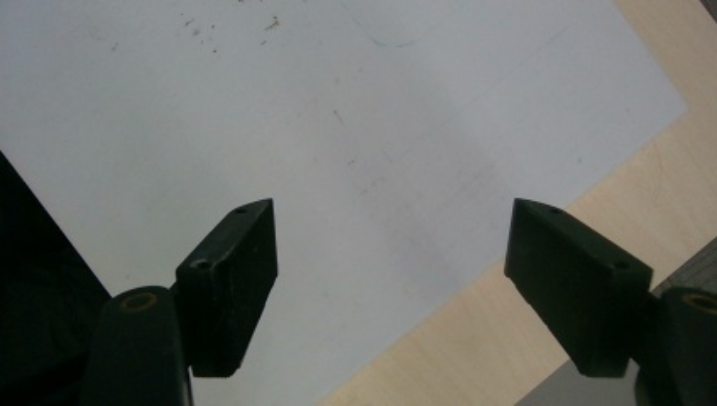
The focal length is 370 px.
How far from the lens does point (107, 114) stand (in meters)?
0.301

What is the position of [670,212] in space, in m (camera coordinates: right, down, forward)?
(0.294, 0.009, 0.343)

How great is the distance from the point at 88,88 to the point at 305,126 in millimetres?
181

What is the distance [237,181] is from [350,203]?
0.096m

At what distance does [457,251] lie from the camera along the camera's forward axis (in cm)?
31.3

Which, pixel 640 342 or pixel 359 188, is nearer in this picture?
pixel 640 342

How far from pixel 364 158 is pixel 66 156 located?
24.4 cm

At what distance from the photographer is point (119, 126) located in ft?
0.989

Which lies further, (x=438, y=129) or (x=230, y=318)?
(x=438, y=129)

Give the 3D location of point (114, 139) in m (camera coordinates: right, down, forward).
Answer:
(-0.201, -0.052, 0.301)

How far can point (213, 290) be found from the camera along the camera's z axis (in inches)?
2.74

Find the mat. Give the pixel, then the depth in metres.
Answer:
[339,127], 0.311 metres

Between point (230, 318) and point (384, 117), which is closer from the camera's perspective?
point (230, 318)

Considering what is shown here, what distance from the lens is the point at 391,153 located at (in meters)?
0.312

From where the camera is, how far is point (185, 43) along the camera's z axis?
30.6cm

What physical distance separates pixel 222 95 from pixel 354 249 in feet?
0.556

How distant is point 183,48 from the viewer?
1.004 ft

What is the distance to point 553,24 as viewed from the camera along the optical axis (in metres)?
0.325
